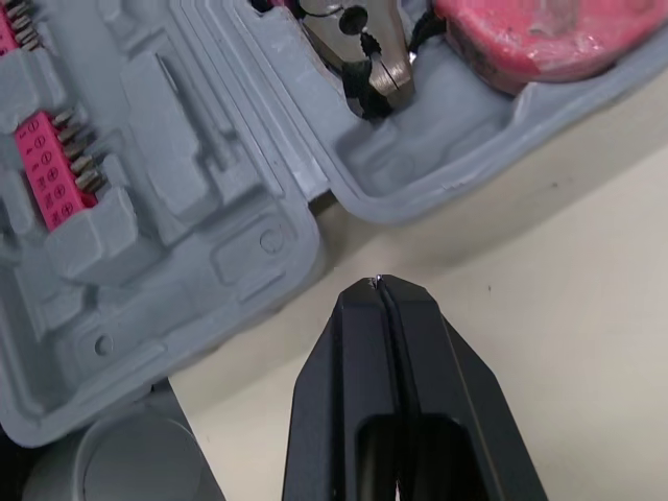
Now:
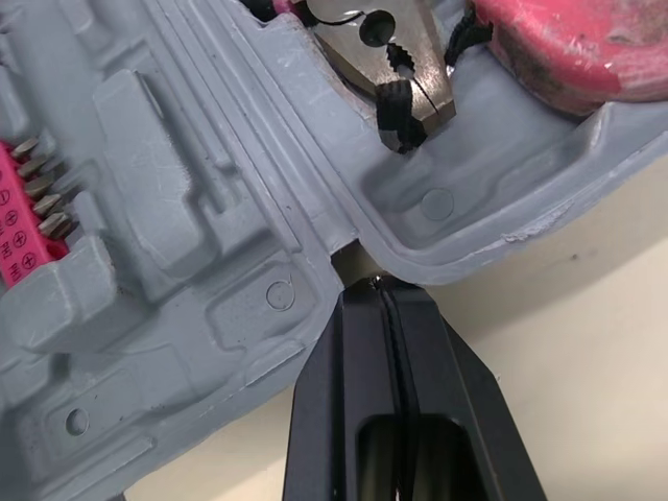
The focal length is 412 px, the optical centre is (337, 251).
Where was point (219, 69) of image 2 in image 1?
[224, 53]
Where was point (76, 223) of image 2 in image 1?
[105, 180]
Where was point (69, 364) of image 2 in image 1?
[97, 298]
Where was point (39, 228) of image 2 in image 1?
[75, 182]
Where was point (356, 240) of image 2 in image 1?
[329, 190]
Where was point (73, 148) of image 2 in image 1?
[102, 119]
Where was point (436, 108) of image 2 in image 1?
[397, 85]
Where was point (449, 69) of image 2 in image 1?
[412, 55]
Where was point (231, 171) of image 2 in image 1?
[232, 137]
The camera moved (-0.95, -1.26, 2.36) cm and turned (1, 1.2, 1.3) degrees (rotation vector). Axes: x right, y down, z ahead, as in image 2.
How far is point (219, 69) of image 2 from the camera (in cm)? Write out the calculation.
In image 1: (224, 53)
Lens distortion: small
Without the rotation = (224, 53) rotated by (-1, -1.2, -1.3) degrees = (211, 63)
Disparity in x = 211 − 219 = -8 px, too small to triangulate
Depth by eye ≈ 11.4 cm
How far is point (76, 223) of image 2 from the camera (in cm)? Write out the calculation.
In image 1: (105, 180)
Lens distortion: small
Without the rotation = (105, 180) rotated by (-1, -1.2, -1.3) degrees = (93, 192)
Disparity in y = 192 − 223 = -31 px
Pixels from centre = 192 − 251 = -59 px
Depth = (focal length × move down − pixels from centre × move ahead) / disparity = (412 × (-1.26) − (-59) × 2.36) / (-31) = (-519.12 − (-139.24)) / (-31) = -379.88 / (-31) = 12.3 cm
